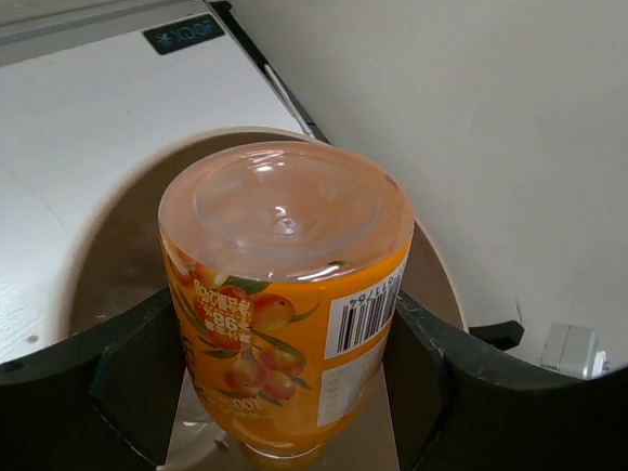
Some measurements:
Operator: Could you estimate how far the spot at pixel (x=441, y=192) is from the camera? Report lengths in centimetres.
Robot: 58.9
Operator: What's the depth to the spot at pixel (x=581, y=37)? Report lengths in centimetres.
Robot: 41.2
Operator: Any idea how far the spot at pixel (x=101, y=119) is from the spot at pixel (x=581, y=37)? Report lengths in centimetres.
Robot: 46.8
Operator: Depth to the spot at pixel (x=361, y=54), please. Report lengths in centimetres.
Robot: 54.9
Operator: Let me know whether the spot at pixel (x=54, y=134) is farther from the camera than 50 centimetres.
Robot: No
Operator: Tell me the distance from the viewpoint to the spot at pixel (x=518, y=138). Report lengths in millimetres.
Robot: 493
